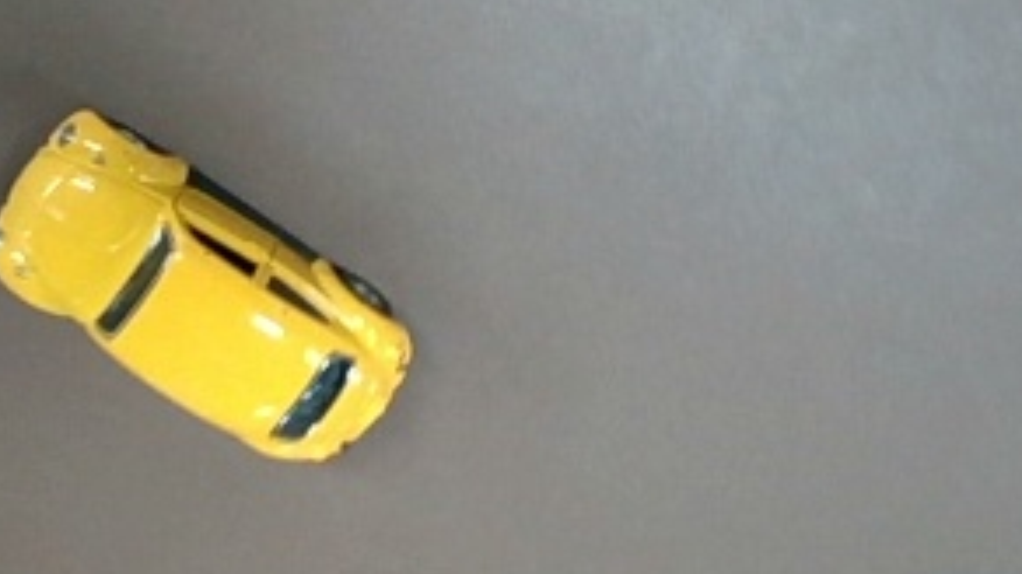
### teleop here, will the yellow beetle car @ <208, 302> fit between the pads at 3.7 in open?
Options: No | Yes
Yes

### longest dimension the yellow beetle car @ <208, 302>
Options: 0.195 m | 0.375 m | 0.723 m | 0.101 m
0.101 m

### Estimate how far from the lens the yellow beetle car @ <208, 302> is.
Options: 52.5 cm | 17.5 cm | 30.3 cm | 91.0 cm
30.3 cm

